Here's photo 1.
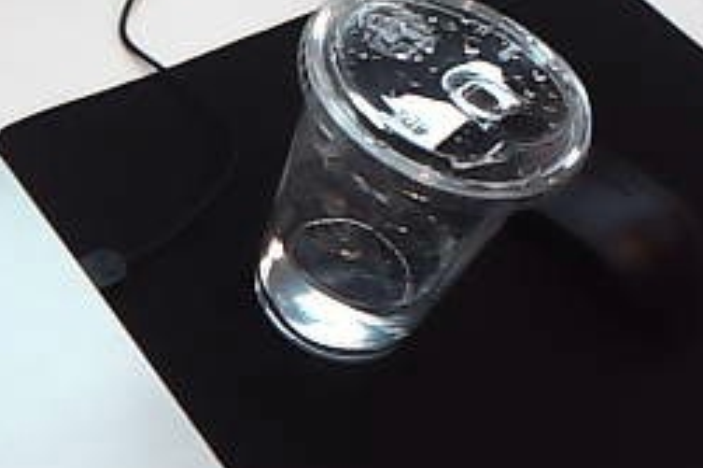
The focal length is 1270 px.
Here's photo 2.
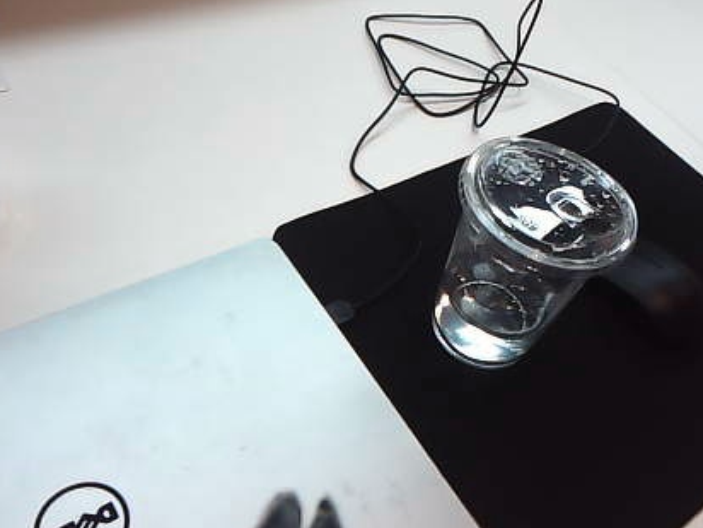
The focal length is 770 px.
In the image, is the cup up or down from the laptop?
up

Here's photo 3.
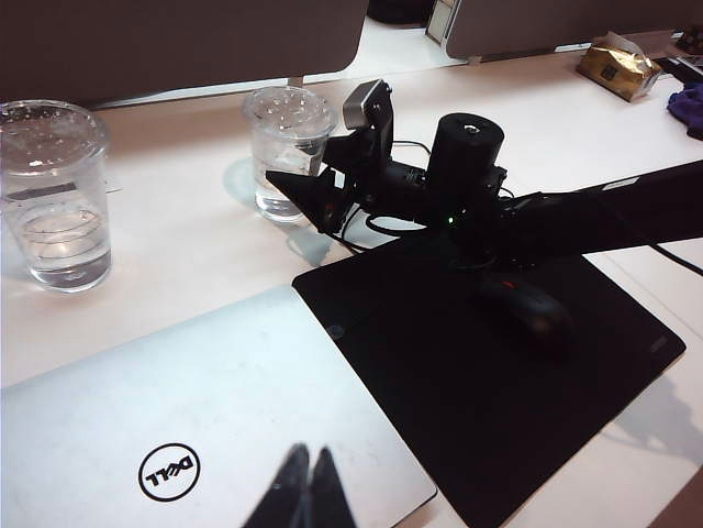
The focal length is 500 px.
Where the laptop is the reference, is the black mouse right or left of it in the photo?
right

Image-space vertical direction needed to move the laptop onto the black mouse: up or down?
up

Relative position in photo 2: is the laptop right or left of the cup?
left

